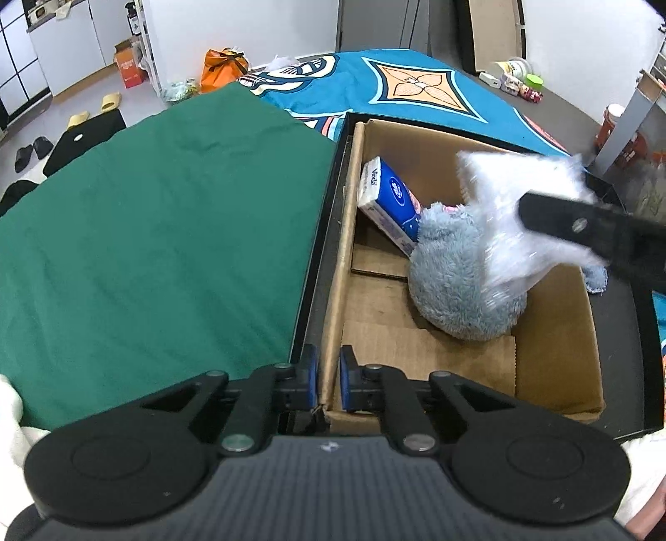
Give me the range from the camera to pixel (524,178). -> Estimated at 11.7 centimetres.
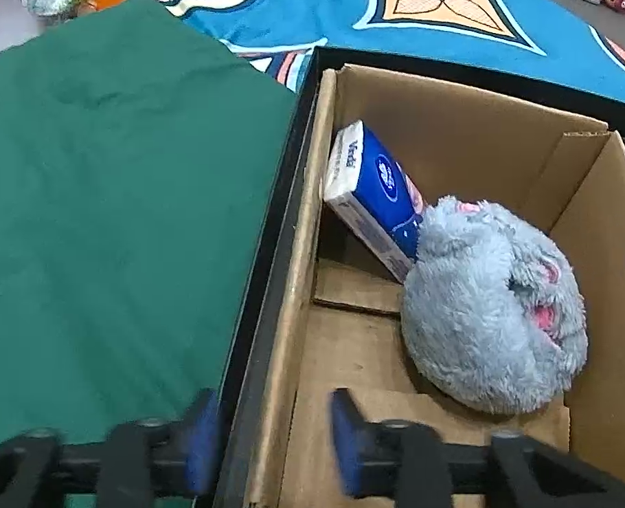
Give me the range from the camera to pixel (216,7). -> Estimated at 46.1 centimetres.
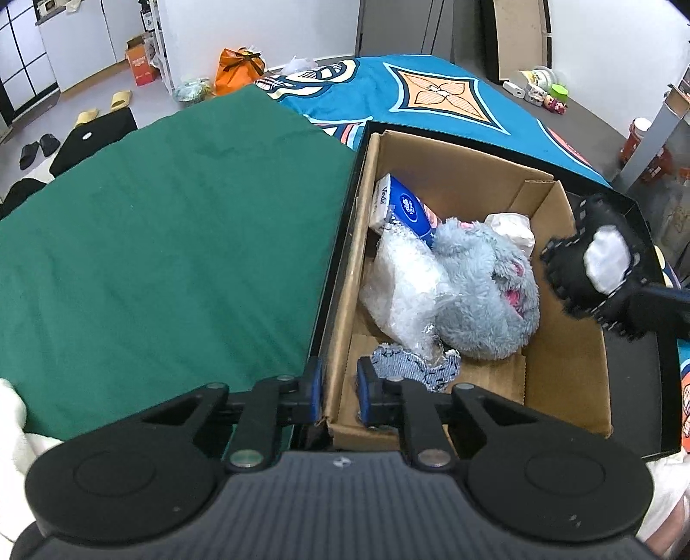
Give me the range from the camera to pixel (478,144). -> Estimated at 33.2 centimetres.
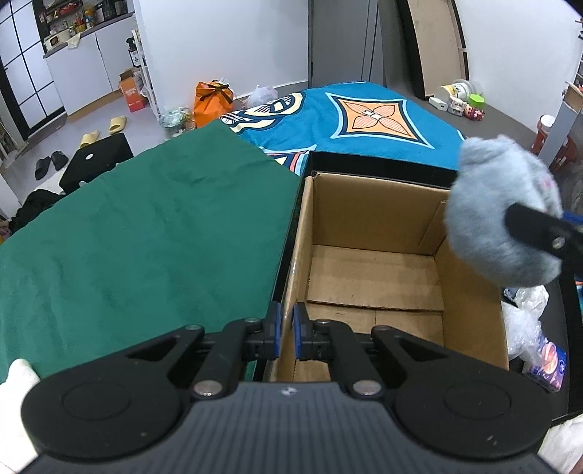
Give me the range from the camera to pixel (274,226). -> Estimated at 33.6 centimetres.
